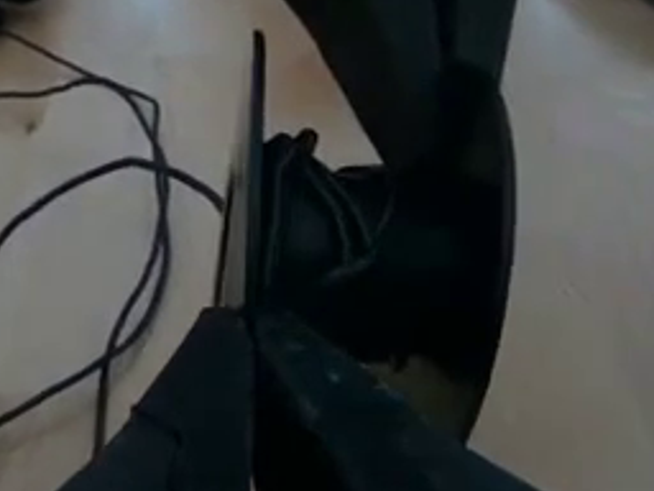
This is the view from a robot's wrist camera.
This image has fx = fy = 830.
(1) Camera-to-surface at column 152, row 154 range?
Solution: 11.8in
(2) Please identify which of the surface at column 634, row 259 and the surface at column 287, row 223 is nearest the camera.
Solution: the surface at column 287, row 223
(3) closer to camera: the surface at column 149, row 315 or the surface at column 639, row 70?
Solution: the surface at column 149, row 315
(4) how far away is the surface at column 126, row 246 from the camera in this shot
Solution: 10.3in
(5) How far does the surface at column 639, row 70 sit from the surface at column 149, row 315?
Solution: 8.9in
